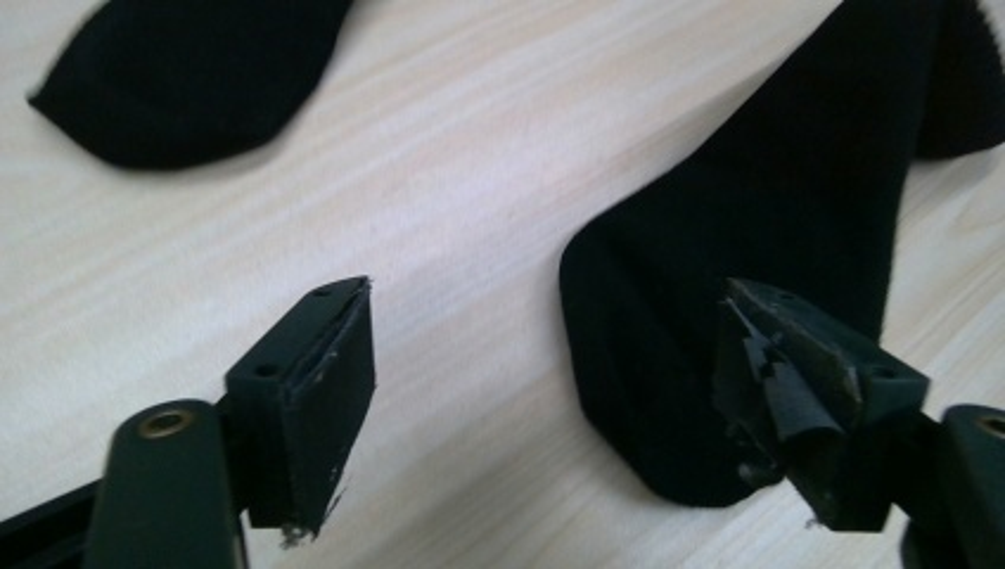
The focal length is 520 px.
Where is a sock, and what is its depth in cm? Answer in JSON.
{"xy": [769, 212], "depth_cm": 16.9}
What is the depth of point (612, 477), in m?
0.132
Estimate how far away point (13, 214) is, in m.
0.146
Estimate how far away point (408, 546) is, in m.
0.121
